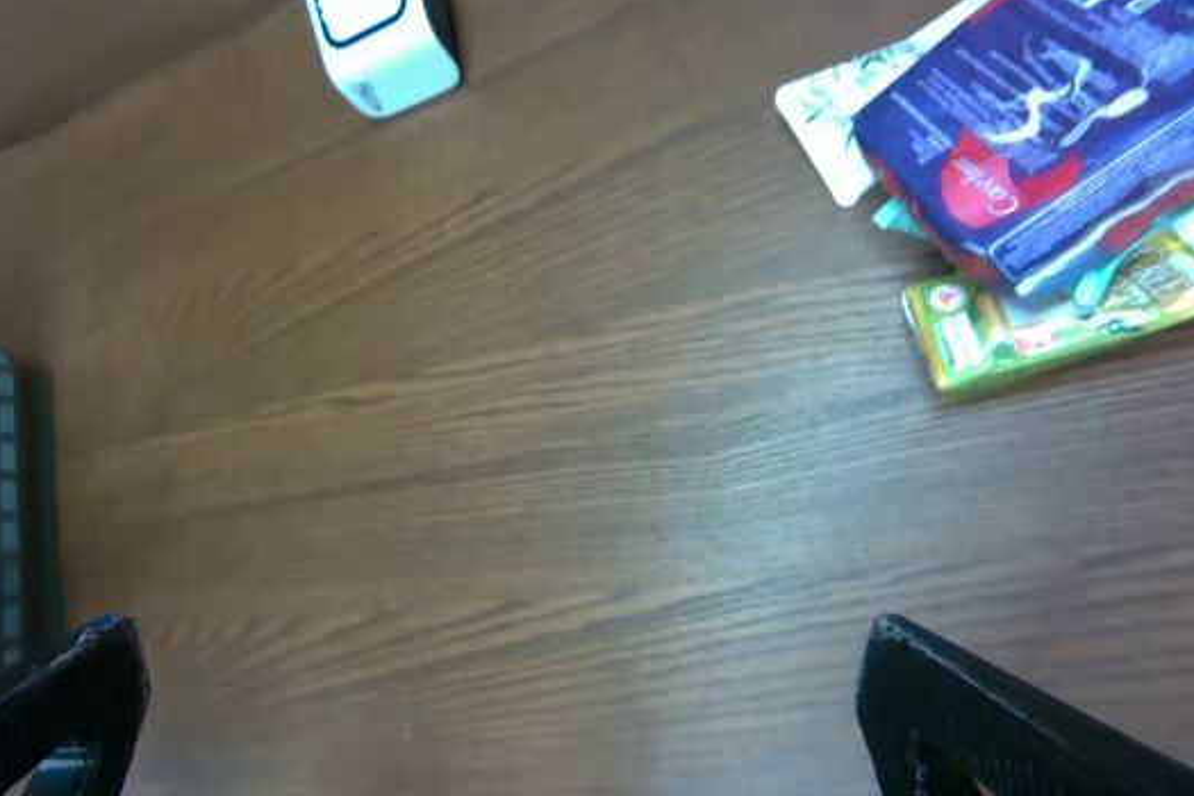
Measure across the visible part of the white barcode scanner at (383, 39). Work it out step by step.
Actual span ≈ 9.5 cm
Edge pixels: (321, 52), (448, 27)
Span in pixels = √((448 - 321)² + (52 - 27)²) = 129 px
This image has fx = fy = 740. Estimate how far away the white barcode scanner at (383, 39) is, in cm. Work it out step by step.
Depth = focal length × actual span / span in pixels = 740 × 9.5 / 129 = 54.5 cm
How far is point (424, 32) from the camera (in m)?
0.511
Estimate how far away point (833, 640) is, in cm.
38.6
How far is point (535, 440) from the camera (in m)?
0.483
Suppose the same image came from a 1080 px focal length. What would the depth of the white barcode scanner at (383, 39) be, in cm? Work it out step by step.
Depth = focal length × actual span / span in pixels = 1080 × 9.5 / 129 = 79.5 cm
